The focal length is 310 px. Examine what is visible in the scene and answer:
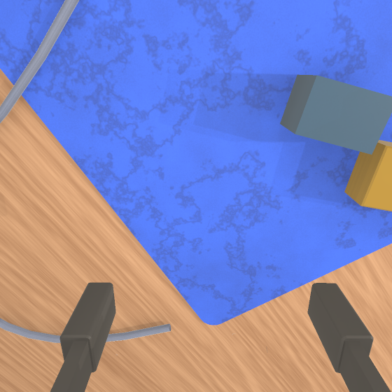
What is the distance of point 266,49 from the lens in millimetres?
177

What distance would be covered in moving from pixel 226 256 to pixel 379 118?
13.1cm

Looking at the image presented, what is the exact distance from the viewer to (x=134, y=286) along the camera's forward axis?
244 mm

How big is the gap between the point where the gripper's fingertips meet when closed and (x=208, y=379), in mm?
209

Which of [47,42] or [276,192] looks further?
[276,192]

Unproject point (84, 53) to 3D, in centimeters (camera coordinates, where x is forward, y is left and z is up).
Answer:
(18.1, 6.4, 8.3)

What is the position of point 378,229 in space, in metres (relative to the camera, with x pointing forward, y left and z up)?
(0.217, -0.127, -0.024)

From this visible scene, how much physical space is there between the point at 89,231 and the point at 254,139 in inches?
5.26

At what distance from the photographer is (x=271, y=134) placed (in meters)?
0.20

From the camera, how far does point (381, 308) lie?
0.804ft

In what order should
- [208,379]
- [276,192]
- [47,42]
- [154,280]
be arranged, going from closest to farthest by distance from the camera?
[47,42] → [276,192] → [154,280] → [208,379]

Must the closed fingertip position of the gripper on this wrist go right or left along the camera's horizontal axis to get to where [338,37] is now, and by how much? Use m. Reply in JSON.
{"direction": "right", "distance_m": 0.074}

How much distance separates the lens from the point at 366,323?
251 millimetres

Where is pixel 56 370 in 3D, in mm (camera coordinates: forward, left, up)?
(280, 125, -157)

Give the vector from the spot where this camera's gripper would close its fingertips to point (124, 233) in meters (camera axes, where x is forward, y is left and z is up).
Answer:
(0.114, 0.058, 0.010)

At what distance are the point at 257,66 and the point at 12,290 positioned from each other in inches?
9.65

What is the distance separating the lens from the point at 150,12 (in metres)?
0.17

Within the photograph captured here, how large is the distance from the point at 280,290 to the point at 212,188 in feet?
0.33

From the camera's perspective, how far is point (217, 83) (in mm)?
185

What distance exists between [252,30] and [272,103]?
0.04 metres

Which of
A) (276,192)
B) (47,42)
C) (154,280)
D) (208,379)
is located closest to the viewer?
(47,42)

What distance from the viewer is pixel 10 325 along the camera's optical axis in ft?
0.84

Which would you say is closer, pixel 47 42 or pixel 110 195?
pixel 47 42

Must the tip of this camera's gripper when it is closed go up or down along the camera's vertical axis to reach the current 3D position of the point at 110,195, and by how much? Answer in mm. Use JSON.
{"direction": "up", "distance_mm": 37}

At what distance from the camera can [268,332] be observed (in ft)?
0.84

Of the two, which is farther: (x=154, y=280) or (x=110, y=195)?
(x=154, y=280)

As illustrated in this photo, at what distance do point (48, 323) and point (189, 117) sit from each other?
0.21 meters
